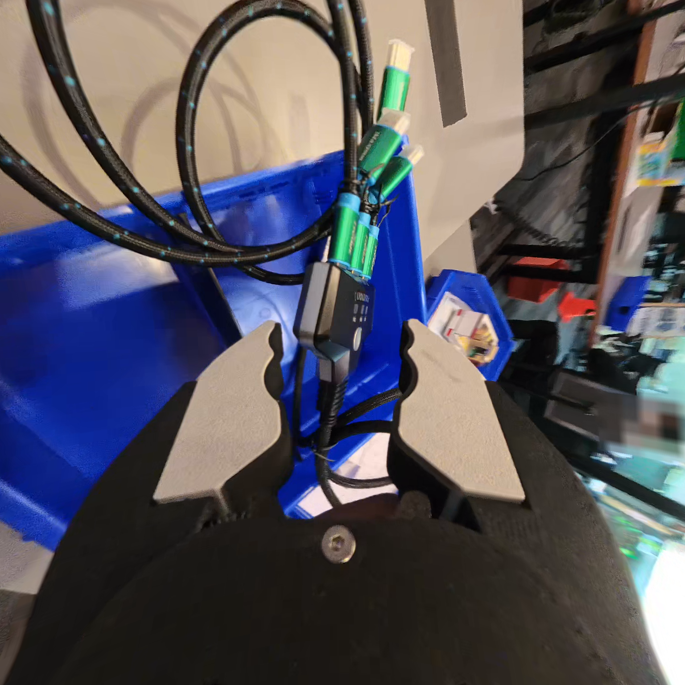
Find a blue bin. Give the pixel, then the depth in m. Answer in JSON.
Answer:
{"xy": [109, 333], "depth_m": 0.203}

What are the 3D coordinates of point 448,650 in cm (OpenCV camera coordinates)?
(1.4, 4.1, 3.9)

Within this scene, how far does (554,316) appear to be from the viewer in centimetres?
364.3

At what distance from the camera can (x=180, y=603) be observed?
44mm

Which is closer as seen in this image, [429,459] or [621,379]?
[429,459]

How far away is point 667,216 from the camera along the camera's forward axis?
262.5cm

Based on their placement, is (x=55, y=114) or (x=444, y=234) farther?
(x=444, y=234)

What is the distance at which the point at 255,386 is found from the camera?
0.089 meters

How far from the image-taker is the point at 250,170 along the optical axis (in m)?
0.229

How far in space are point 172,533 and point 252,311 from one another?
22.1 cm

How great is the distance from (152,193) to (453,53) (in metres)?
0.351

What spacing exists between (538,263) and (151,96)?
2.889 m

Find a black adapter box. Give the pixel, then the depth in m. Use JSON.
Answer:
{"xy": [335, 310], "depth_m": 0.134}

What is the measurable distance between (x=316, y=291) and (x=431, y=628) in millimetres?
114

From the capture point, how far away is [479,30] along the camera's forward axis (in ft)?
1.085

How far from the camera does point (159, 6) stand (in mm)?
173

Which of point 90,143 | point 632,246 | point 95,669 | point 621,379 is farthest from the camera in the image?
point 632,246

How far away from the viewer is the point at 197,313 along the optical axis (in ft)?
0.767

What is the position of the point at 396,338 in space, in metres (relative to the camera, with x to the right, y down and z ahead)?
(0.054, -0.004, 0.289)
